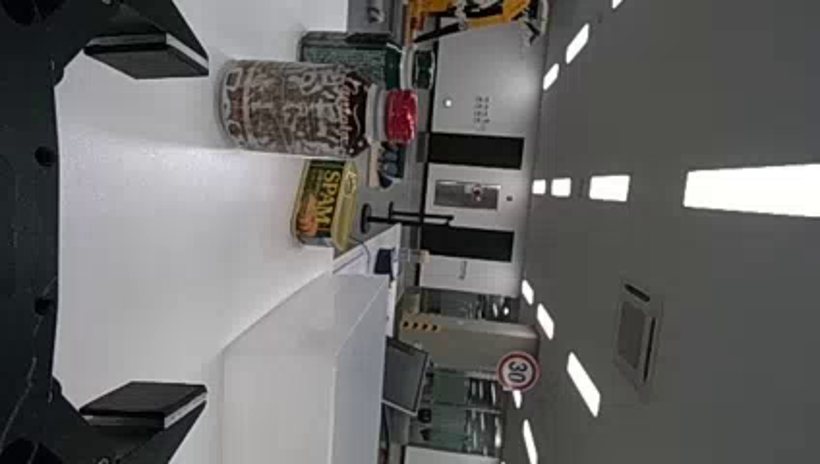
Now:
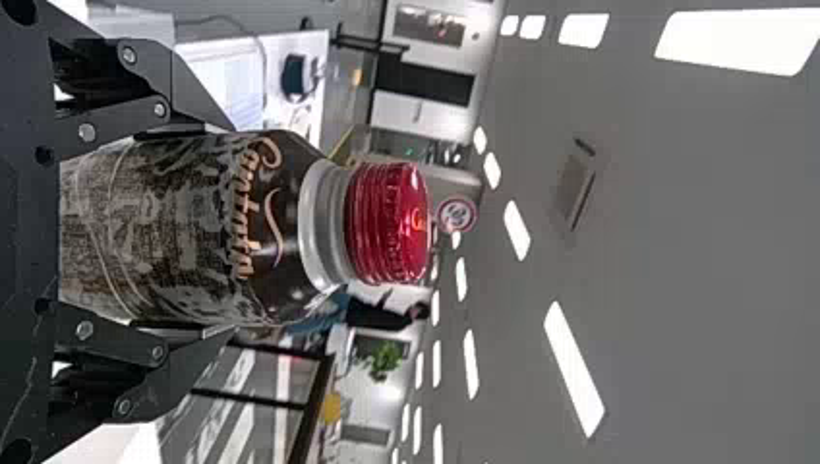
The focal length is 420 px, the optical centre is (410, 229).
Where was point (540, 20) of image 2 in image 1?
[567, 181]
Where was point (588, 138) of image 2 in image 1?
[639, 284]
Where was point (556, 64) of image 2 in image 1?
[589, 219]
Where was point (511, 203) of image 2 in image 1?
[572, 356]
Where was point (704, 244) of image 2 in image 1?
[796, 388]
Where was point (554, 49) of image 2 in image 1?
[585, 204]
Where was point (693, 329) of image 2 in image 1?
out of view
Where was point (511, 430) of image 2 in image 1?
out of view
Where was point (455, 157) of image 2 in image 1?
[504, 311]
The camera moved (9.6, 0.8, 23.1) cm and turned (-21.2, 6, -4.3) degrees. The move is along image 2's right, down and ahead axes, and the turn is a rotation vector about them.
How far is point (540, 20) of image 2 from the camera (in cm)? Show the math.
Match in image 1: (567, 181)
Lens distortion: small
With the camera's turn undone = (567, 181) rotated by (21.2, -6, 4.3) degrees = (542, 25)
Parallax in y = 25 - 20 = 5 px, too small to triangulate
Depth ≈ 532.0 cm
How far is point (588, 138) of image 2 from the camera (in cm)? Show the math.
Match in image 1: (639, 284)
Lens distortion: small
With the camera's turn undone = (639, 284) rotated by (21.2, -6, 4.3) degrees = (588, 143)
Parallax in y = 143 - 138 = 5 px, too small to triangulate
Depth ≈ 361.4 cm
